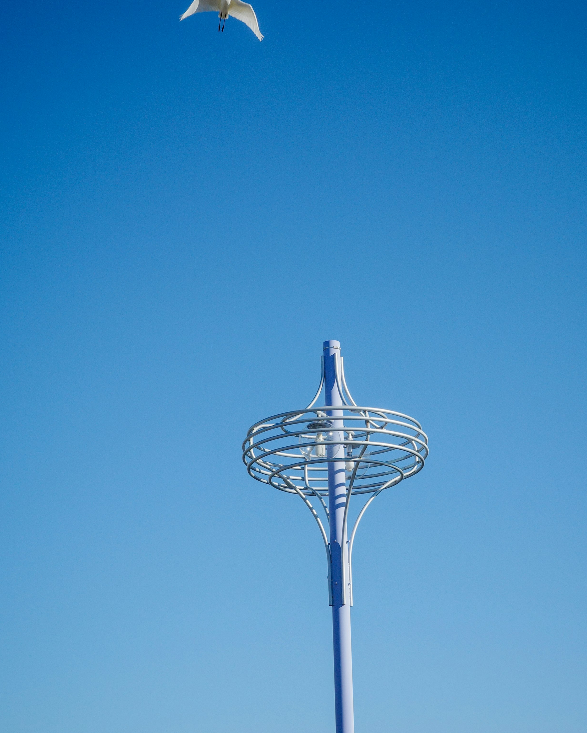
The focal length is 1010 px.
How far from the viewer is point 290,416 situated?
7871 mm

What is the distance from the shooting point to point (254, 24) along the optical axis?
12.0m

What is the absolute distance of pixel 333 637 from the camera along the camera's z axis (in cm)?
757

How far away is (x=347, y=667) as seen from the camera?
7.45 meters

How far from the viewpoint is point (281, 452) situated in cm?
858

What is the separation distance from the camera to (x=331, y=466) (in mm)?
8213

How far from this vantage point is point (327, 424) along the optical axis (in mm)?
8068
